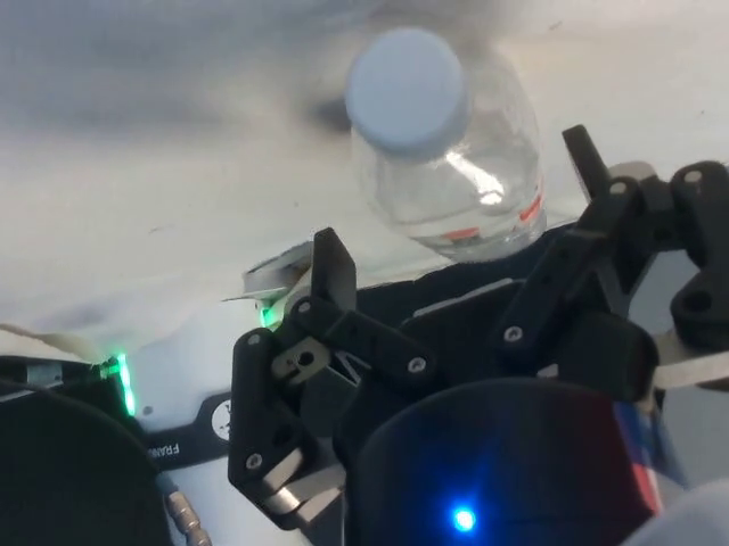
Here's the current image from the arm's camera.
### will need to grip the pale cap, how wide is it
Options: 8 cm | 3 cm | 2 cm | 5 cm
3 cm

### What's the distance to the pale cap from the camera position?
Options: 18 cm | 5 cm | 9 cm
18 cm

